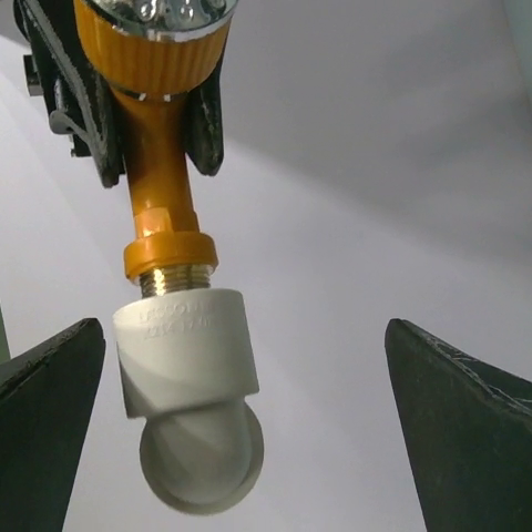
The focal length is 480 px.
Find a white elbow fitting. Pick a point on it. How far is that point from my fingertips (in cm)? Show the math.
Where the fingertips would meet: pixel (243, 324), depth ≈ 14.9 cm
White elbow fitting: pixel (181, 329), depth ≈ 12.2 cm
Ahead = object depth − fingertip depth = 12.2 − 14.9 = -2.7 cm
Right of the fingertips ≈ -1.6 cm
Down from the fingertips ≈ -0.2 cm
Distance = √(ahead² + right² + down²) = √((-2.7)² + (-1.6)² + (-0.2)²) = 3.1 cm
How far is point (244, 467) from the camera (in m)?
0.123
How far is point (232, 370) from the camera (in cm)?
12.3
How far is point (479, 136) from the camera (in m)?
0.741
